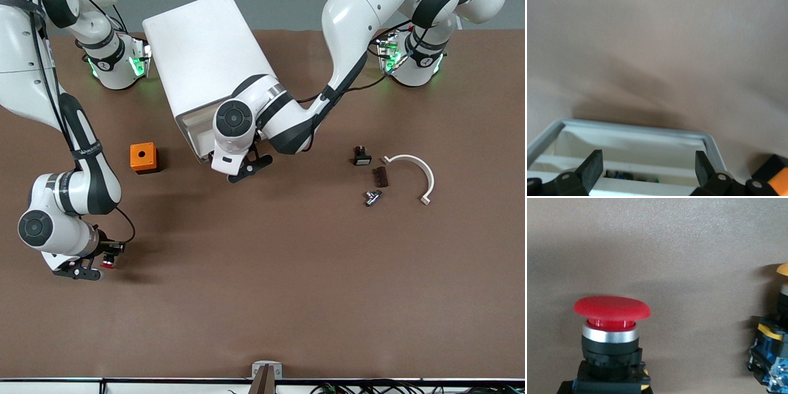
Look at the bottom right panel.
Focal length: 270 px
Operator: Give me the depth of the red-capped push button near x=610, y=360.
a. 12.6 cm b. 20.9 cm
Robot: a. 12.6 cm
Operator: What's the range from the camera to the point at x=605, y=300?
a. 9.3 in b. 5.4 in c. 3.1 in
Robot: b. 5.4 in
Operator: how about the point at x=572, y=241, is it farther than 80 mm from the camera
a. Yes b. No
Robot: a. Yes
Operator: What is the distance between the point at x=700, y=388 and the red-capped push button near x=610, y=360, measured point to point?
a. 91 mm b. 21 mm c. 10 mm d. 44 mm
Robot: a. 91 mm
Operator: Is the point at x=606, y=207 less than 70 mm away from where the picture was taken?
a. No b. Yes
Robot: a. No
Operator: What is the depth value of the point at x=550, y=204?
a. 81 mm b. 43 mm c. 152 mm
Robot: c. 152 mm
